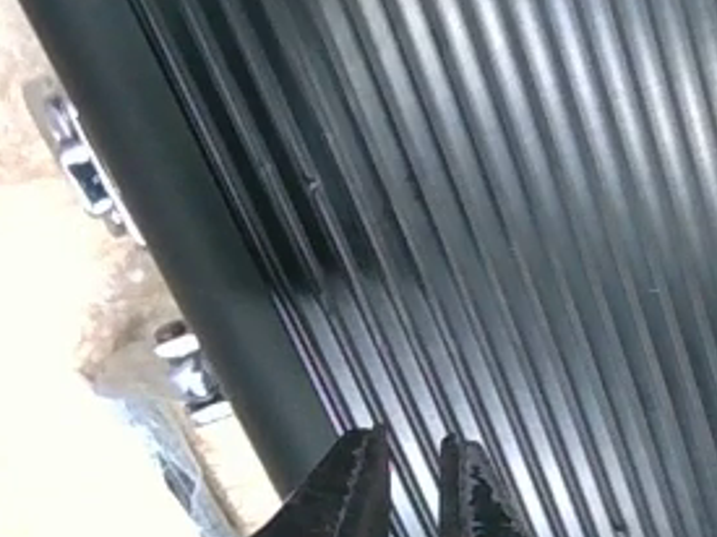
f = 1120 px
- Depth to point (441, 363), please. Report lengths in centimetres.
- 18.0 cm
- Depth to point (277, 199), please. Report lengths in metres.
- 0.166 m
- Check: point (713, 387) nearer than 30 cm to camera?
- yep
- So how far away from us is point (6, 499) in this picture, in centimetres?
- 25.2 cm
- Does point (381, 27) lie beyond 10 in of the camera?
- nope
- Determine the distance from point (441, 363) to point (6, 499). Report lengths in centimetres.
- 12.0 cm
